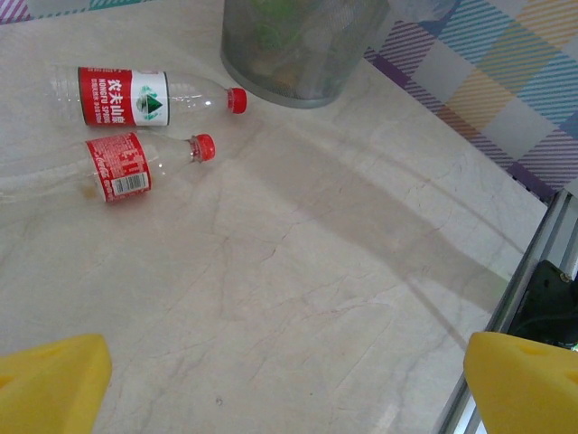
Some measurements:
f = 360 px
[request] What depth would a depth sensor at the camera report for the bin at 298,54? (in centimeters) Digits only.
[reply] 47
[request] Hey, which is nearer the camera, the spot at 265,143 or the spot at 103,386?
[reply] spot at 103,386
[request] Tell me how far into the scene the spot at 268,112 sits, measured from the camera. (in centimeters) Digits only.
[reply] 52
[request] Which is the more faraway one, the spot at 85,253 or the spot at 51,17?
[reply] spot at 51,17
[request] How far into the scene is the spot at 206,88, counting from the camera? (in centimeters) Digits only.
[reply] 44
